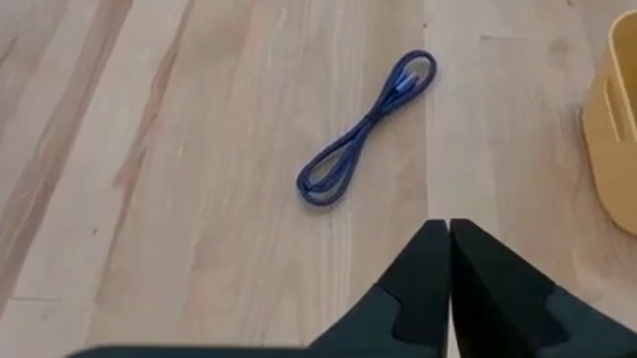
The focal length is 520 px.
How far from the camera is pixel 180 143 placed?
0.362 m

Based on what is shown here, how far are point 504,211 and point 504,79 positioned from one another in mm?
114

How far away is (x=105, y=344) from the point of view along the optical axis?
11.74 inches

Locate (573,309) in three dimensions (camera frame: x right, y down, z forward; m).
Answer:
(0.033, 0.017, 0.064)

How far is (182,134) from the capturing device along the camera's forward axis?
36.6 cm

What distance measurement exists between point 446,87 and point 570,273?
16.0 cm

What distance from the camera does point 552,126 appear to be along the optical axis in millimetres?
361

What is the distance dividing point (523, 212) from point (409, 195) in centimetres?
7.6

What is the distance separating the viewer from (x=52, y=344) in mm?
300

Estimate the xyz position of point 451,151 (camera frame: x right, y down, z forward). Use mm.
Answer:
(93, -19, 353)

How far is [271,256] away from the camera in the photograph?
320 millimetres

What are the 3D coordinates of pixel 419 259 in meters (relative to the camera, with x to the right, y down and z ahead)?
(0.016, 0.013, 0.083)

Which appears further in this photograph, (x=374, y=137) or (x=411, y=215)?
(x=374, y=137)

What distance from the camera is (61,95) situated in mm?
385

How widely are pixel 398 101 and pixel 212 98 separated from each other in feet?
0.432

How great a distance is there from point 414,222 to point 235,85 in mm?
164

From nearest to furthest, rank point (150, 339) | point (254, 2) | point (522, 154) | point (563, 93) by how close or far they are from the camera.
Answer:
point (150, 339)
point (522, 154)
point (563, 93)
point (254, 2)

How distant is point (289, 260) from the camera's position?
12.53 inches

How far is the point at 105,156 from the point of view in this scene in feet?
1.177

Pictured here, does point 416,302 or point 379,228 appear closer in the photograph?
point 416,302

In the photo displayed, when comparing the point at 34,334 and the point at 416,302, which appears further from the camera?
the point at 34,334

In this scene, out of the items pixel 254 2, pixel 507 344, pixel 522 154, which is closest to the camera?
pixel 507 344

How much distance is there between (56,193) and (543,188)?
0.311 m
